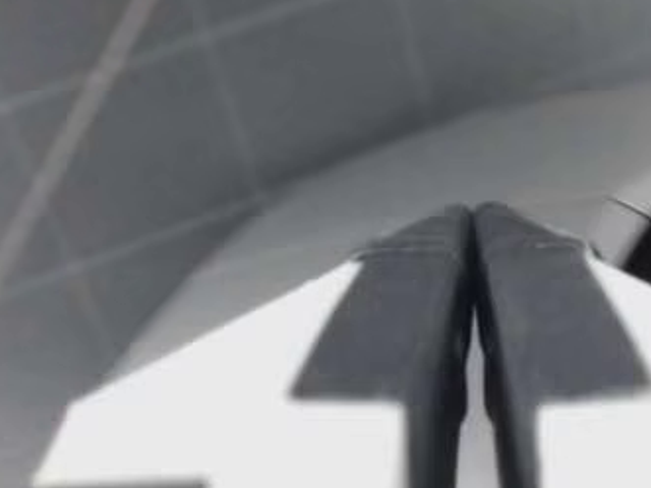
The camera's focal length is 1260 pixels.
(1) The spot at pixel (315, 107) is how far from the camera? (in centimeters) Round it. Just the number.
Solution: 32
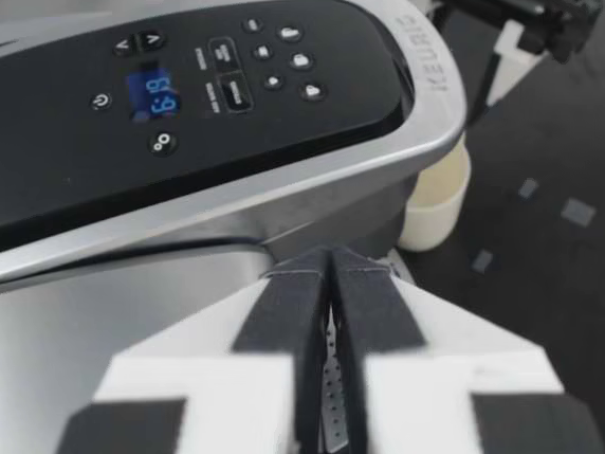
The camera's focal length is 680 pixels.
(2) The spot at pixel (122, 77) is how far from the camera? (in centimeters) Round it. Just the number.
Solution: 26
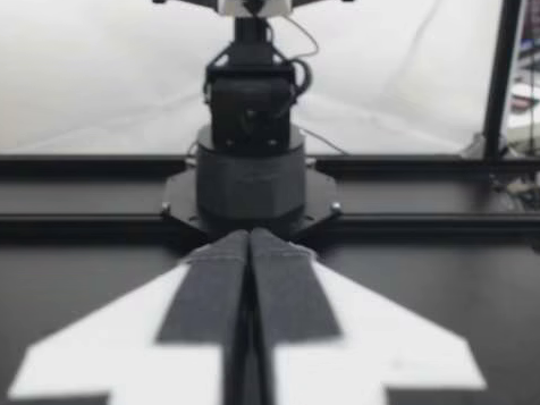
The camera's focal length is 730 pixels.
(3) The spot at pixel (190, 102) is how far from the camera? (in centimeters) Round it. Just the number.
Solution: 91
